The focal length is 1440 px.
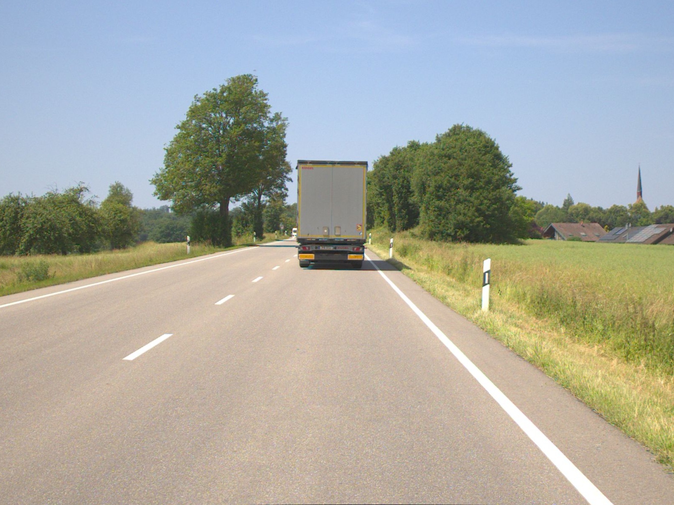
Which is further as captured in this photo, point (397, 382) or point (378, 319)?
point (378, 319)

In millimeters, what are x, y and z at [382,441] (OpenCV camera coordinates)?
(329, 1362, 10443)

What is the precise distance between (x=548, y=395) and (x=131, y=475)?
5.46 m

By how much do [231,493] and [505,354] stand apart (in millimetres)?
9761

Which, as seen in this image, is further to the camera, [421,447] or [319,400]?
[319,400]

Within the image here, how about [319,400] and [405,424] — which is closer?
[405,424]

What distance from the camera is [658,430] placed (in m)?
10.4

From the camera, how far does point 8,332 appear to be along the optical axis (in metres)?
20.4

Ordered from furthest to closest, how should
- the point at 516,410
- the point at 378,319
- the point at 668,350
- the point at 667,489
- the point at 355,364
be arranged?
the point at 378,319, the point at 668,350, the point at 355,364, the point at 516,410, the point at 667,489

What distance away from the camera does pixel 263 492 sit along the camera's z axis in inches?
329

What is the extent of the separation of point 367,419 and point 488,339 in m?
8.45

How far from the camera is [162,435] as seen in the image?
10.7 m

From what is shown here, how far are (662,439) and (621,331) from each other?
12.7m

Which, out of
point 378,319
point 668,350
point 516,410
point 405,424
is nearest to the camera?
point 405,424

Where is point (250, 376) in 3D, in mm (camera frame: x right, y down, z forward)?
(-890, 1264, 14823)

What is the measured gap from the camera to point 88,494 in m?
8.29

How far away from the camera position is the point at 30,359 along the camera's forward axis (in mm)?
16544

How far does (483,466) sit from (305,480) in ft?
4.14

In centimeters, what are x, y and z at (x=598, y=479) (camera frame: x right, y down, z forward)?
(161, 138, 885)

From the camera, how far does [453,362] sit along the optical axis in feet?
54.2

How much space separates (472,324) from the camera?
23067 millimetres

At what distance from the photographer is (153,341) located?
1906 cm

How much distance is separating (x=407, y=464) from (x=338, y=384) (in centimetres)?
470
